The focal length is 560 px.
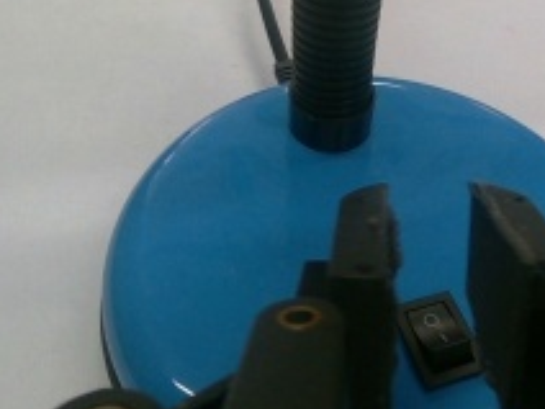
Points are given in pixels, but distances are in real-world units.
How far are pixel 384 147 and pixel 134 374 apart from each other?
0.09 meters

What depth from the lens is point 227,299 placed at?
0.13 meters

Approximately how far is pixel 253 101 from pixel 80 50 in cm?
10.0

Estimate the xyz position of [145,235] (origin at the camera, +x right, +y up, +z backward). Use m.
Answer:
(-0.030, -0.008, -0.145)

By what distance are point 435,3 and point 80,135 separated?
0.17m

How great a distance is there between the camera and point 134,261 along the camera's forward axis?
141mm

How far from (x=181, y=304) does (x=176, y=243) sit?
1.8cm

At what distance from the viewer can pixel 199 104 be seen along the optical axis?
0.710ft

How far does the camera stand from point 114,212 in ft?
0.60

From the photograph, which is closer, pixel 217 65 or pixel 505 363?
pixel 505 363

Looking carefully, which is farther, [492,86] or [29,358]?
[492,86]

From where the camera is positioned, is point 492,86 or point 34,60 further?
point 34,60

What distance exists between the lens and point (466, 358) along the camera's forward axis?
0.11 metres

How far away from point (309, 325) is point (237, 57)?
182 millimetres

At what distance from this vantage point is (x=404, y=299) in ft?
0.41

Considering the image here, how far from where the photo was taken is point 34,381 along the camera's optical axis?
0.15m

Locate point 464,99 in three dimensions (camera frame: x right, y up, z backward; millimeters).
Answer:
(62, 34, -173)

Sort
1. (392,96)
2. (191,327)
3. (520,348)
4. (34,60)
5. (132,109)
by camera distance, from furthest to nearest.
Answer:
1. (34,60)
2. (132,109)
3. (392,96)
4. (191,327)
5. (520,348)

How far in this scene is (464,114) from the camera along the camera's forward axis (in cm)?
16.9

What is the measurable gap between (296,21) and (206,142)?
0.04 meters

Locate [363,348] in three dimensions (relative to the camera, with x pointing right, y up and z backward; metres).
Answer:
(0.013, -0.020, -0.075)

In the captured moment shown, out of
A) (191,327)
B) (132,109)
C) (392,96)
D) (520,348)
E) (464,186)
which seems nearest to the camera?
(520,348)

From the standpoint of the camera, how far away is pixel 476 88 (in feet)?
0.71
